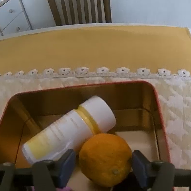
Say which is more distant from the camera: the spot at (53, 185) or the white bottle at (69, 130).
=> It would be the white bottle at (69, 130).
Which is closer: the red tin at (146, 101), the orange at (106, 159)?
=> The orange is the nearer one.
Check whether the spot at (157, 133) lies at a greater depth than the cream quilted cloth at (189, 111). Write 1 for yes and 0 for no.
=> 0
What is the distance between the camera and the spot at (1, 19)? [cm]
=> About 88.7 centimetres from the camera.
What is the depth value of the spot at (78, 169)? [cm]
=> I'd say 20.6 centimetres.
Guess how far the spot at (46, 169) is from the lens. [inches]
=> Roughly 3.3 inches.
